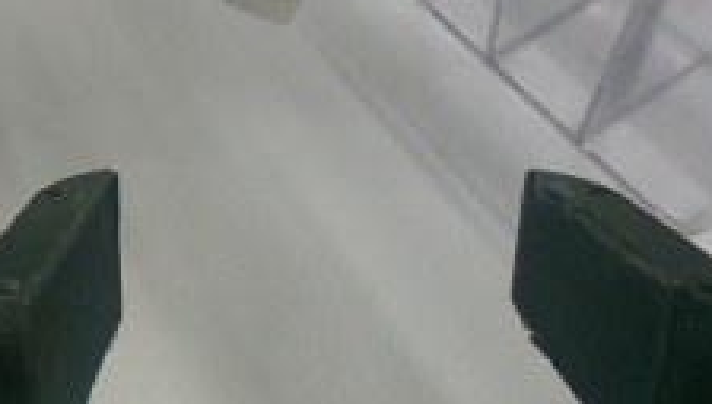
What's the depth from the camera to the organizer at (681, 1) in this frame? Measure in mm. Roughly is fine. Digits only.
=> 163
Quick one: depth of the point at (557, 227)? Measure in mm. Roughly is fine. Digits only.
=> 80
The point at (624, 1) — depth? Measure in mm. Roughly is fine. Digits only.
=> 177
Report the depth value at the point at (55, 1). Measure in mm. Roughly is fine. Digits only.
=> 273
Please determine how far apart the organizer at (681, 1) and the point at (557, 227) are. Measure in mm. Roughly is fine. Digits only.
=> 107
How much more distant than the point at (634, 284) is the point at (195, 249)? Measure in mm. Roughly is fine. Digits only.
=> 148
